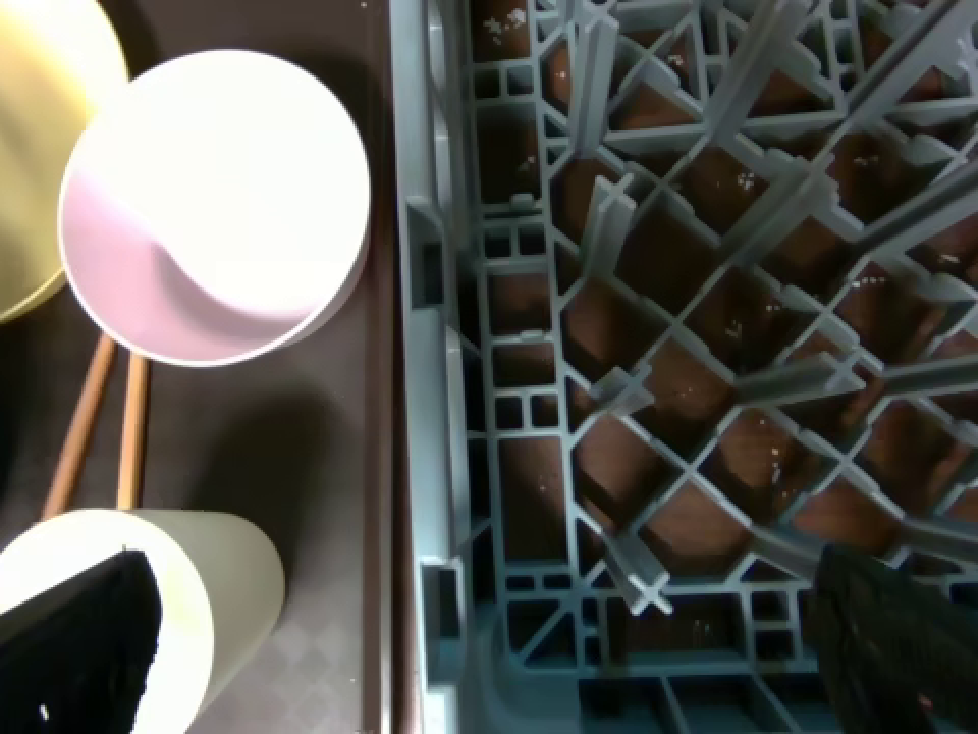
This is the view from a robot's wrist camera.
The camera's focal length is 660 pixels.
Between the cup and the image centre, which has the larger pixel x-coordinate, the centre or the object? -> the centre
If a conveyor moved the cup sideways until it reached the gripper, would it carry the cup right or left in the camera image? -> right
